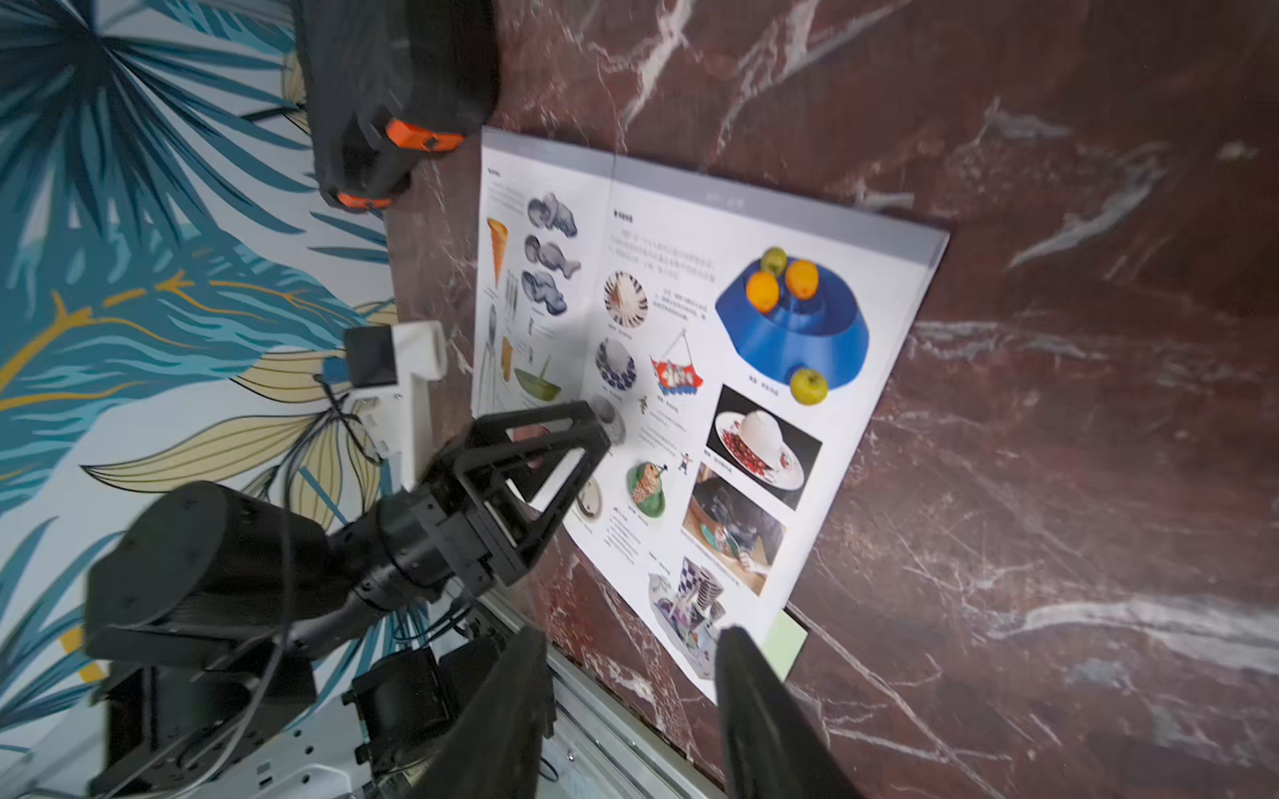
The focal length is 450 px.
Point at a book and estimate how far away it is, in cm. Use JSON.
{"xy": [713, 306], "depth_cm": 23.4}
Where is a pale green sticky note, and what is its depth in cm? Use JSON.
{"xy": [788, 636], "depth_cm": 22.7}
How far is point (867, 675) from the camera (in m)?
0.201
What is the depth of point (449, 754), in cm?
6.3
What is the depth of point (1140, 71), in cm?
11.9
